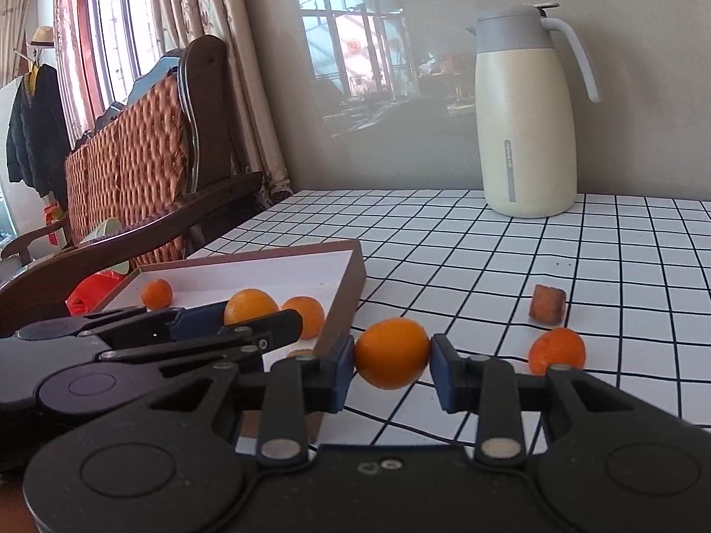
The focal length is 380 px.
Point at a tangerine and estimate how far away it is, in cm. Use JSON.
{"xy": [249, 303], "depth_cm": 19.5}
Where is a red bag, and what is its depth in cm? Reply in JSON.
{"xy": [99, 285], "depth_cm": 71.1}
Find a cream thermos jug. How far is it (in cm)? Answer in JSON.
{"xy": [525, 120], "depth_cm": 40.5}
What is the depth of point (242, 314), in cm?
19.0
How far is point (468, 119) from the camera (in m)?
0.573
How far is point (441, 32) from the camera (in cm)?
52.3
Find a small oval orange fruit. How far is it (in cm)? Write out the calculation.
Position in the image: (391, 353)
Opposite edges: (391, 318), (391, 389)
Span in pixels = 389 - 318 = 71 px
Real span ~ 2.6 cm
Distance from the camera = focal length * real span / span in pixels = 380 * 2.6 / 71 = 13.9 cm
